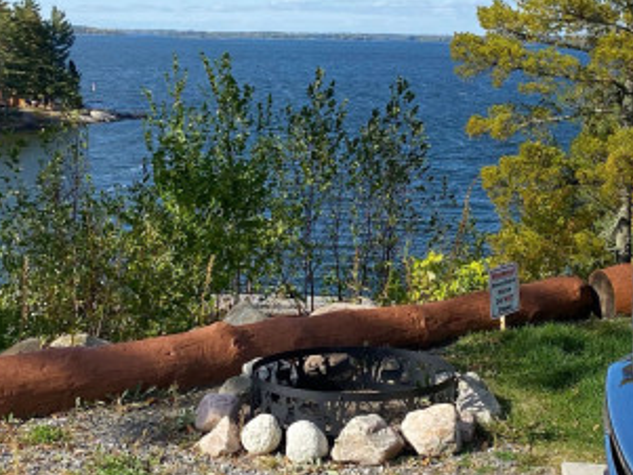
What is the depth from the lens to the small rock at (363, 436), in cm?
543.0
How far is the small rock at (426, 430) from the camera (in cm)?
553.5
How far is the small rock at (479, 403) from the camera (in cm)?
600.4
